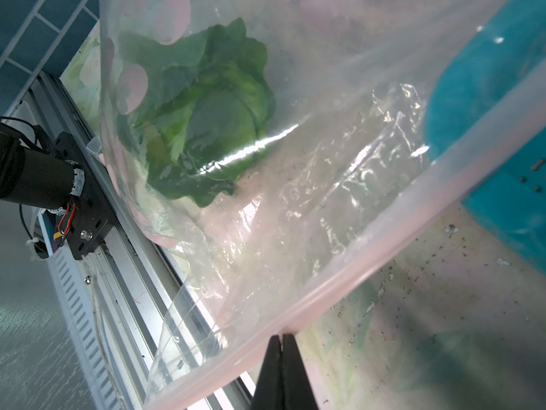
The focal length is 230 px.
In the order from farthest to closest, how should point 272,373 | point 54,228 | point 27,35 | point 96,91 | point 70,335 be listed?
point 27,35 > point 96,91 > point 54,228 > point 70,335 > point 272,373

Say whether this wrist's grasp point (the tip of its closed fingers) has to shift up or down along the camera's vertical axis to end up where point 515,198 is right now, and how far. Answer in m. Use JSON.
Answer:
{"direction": "up", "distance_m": 0.056}

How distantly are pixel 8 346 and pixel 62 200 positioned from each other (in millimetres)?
200

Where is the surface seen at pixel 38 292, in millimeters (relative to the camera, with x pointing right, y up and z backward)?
(-314, -109, -311)

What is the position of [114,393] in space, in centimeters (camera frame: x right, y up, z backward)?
(-15.9, -17.6, -22.7)

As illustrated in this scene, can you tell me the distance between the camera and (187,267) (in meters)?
0.231

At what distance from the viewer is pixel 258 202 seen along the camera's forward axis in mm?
208

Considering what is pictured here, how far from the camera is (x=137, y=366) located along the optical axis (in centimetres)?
22.4

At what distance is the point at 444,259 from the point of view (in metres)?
0.151

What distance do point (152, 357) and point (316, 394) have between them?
0.161m

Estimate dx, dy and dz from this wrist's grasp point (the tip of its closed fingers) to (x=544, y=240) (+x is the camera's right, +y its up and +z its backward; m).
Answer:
(0.072, 0.045, 0.032)

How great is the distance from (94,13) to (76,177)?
354 mm

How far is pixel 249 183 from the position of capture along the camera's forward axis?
209 millimetres

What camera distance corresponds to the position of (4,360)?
30.6 cm

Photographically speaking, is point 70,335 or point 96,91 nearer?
point 70,335

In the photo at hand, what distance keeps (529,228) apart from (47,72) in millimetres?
695

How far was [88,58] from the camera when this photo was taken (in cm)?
40.8

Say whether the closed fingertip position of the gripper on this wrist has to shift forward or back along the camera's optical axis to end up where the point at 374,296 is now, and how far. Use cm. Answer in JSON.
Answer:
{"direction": "forward", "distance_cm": 6.8}

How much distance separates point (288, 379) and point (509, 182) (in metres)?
0.086

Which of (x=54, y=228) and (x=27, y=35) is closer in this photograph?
(x=54, y=228)

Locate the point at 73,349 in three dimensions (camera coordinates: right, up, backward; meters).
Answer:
(-0.229, -0.154, -0.262)

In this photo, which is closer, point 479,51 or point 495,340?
point 479,51

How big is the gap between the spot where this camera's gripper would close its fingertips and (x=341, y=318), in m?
0.091

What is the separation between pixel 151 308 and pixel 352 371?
0.197 metres

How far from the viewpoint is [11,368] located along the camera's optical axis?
0.297 meters

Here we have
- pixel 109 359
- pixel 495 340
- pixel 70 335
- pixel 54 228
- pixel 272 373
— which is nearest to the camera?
pixel 272 373

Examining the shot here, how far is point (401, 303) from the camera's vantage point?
0.155 m
